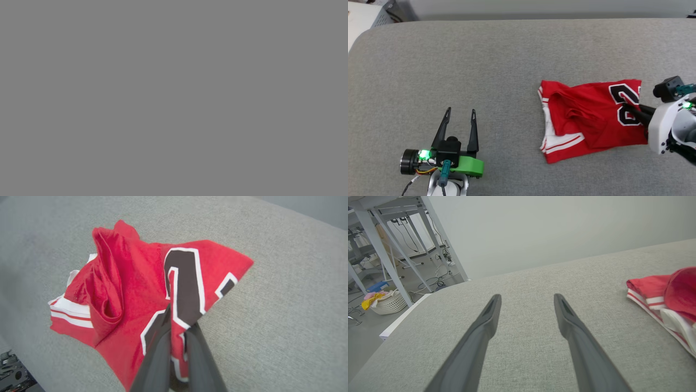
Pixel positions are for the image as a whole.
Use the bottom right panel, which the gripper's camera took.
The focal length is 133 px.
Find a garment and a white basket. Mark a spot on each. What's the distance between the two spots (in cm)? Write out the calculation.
Garment: pixel (660, 288), depth ≈ 19.4 cm
White basket: pixel (388, 305), depth ≈ 101.4 cm
Offset across the image ≈ 128.3 cm
Depth offset = 101.4 − 19.4 = 82.0 cm
Straight-line distance = √(offset across the image² + depth offset²) = √(128.3² + 82.0²) = 152.3 cm
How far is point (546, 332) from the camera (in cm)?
20.2
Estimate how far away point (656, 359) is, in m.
0.142
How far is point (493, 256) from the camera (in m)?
0.636
